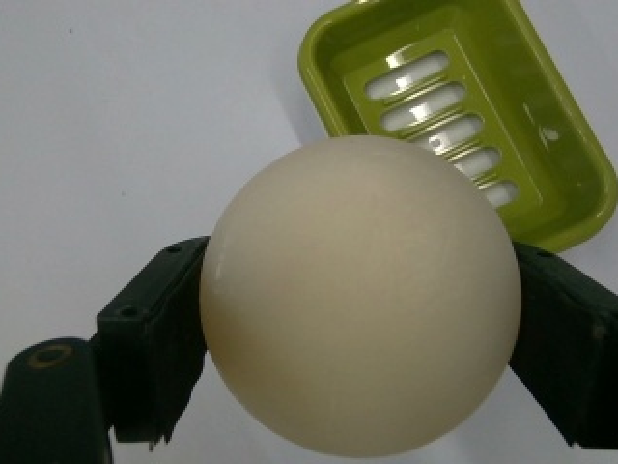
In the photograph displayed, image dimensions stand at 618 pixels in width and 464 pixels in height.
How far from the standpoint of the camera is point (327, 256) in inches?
2.96

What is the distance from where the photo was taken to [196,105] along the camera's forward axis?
21.6 cm

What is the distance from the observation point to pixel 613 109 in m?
0.20

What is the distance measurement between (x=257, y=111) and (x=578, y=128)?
142 millimetres

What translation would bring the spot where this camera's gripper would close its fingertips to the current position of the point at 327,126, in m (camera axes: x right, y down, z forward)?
(-0.002, -0.050, 0.062)

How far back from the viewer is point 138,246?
211 mm

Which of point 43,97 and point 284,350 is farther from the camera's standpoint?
point 43,97

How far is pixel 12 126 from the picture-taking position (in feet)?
0.74

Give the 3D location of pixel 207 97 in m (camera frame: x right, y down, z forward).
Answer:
(-0.052, -0.069, 0.216)

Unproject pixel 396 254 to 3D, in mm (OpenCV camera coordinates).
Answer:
(16, 4, 74)

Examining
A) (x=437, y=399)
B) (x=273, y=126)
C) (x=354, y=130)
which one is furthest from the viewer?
(x=273, y=126)

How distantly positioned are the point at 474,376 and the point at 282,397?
0.116ft

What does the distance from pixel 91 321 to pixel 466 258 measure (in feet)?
0.64

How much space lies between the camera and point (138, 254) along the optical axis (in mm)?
210

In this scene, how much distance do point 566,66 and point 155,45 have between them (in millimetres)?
208

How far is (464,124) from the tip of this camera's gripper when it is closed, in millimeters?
118

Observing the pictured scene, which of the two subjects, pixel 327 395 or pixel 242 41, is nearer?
pixel 327 395

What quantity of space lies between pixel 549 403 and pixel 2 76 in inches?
11.28

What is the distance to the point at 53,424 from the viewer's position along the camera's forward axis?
0.05 m

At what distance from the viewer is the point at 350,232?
0.246 feet

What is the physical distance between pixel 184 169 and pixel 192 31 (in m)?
0.07

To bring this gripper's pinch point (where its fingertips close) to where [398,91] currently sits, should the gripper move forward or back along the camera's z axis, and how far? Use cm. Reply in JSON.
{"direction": "forward", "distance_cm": 8.5}

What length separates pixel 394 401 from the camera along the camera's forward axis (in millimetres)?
75

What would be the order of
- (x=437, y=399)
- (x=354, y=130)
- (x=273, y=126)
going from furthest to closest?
(x=273, y=126) > (x=354, y=130) > (x=437, y=399)

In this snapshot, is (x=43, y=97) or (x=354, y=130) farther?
(x=43, y=97)

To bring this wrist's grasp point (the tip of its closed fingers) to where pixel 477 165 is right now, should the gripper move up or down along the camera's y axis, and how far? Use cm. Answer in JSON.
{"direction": "up", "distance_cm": 3.7}

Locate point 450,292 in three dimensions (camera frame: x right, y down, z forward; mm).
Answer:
(25, 11, 75)
